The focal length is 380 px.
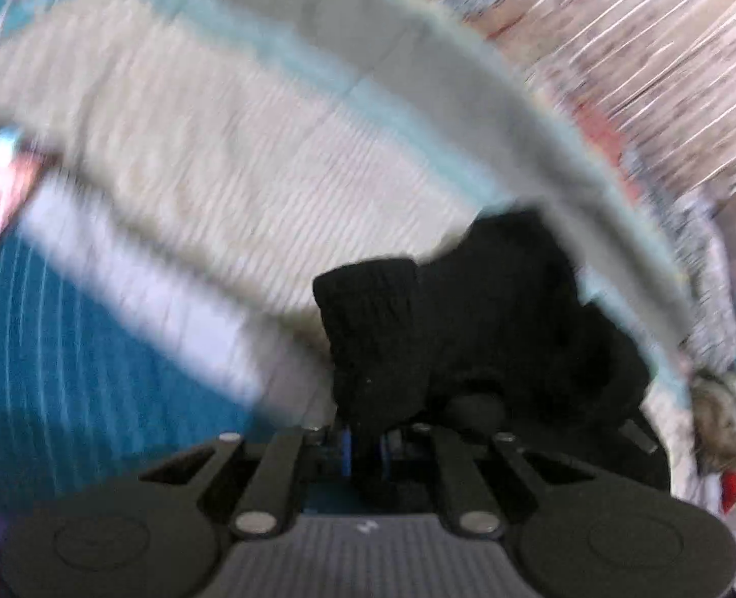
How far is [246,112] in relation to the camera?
0.299 m

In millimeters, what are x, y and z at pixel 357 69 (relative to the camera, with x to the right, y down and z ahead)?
(-14, -323, 457)

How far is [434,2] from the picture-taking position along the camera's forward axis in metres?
0.623

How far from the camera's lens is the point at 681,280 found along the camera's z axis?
2.301ft

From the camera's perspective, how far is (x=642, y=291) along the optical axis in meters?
0.661

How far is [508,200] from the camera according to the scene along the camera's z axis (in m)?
0.503

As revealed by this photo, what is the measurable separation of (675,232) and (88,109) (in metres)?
1.439

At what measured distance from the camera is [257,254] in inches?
9.07

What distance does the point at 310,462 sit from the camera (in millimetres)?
90

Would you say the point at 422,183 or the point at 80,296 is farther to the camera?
the point at 422,183

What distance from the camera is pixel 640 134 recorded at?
3.425 feet

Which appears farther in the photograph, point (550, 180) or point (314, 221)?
point (550, 180)

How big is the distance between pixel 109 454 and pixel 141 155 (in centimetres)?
20.0

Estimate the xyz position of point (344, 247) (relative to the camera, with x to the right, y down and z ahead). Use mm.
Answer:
(-17, -38, 276)

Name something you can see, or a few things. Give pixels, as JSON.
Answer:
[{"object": "black knit pants", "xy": [460, 338]}]

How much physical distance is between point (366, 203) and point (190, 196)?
15.0 centimetres

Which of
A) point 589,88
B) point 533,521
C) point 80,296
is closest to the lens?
point 533,521

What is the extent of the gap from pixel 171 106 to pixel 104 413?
0.254 meters
